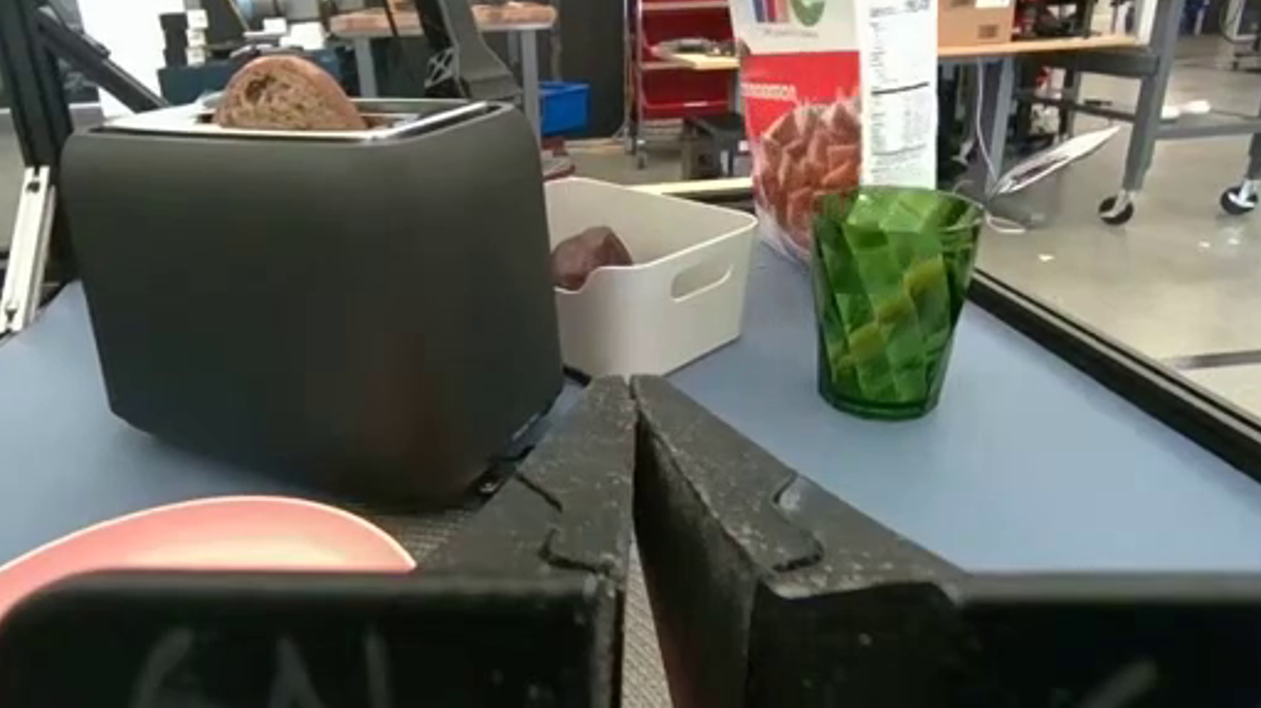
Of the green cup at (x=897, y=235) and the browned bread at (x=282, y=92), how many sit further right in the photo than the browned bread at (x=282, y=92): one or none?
one
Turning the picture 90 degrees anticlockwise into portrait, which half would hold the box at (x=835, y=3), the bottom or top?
top
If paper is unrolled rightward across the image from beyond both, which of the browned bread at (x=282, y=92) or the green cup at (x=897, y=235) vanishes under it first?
the browned bread
